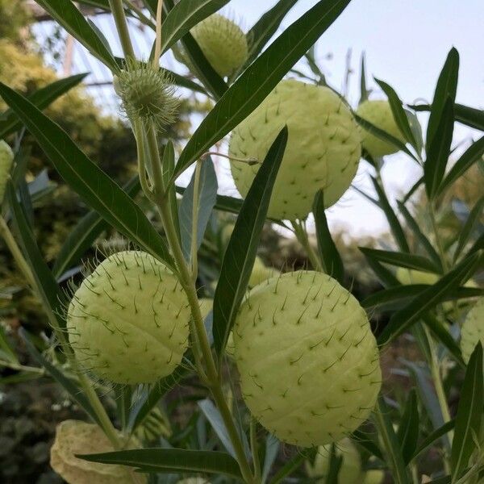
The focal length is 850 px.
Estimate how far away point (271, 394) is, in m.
0.321
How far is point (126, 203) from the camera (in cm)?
32.8
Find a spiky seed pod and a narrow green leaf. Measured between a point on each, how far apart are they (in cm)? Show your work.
Spiky seed pod: at (306, 358), depth ≈ 31.9 cm
Narrow green leaf: at (245, 244), depth ≈ 34.4 cm
Gap in the image plane ≈ 4.8 cm
Depth gap = 34.4 - 31.9 = 2.5 cm
Distance = √(gap in the image plane² + depth gap²) = √(4.8² + 2.5²) = 5.4 cm
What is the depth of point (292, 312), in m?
0.328
